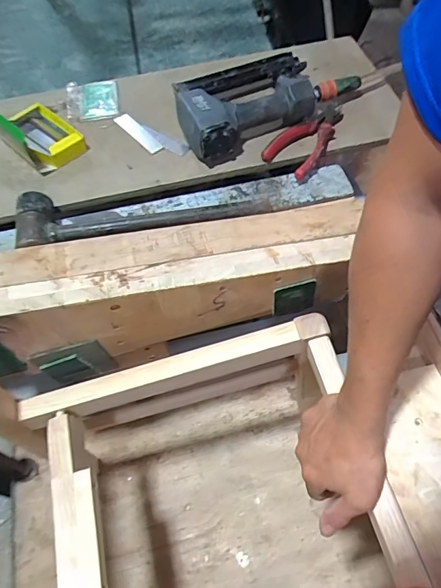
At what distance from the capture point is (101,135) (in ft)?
2.257

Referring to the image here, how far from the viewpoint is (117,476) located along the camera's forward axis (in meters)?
0.899

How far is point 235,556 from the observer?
802 mm

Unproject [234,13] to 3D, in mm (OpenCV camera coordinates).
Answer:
(35, -704, 1134)

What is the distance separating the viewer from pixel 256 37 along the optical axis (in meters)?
1.134

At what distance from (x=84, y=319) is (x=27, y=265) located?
9.1cm

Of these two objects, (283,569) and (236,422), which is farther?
(236,422)

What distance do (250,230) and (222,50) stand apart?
0.694 metres

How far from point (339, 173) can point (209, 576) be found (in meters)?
0.730

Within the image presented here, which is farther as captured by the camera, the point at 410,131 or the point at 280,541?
the point at 280,541

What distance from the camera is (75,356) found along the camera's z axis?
59.1cm

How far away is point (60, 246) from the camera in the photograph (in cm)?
54.0

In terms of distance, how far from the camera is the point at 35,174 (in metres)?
0.642

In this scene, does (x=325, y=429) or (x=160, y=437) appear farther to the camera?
(x=160, y=437)

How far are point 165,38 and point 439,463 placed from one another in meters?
1.081

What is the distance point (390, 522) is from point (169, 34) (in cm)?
113.2

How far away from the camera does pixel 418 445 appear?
0.488 m

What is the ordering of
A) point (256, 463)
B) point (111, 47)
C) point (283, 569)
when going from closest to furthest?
point (283, 569), point (256, 463), point (111, 47)

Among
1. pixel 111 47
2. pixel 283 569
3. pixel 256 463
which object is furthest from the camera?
pixel 111 47

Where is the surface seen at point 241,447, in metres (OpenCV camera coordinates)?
(0.044, 0.317, 0.900)

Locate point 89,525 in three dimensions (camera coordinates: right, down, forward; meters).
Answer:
(-0.147, 0.260, 0.486)

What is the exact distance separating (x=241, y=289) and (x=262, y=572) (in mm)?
560

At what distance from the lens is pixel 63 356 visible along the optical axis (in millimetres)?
581
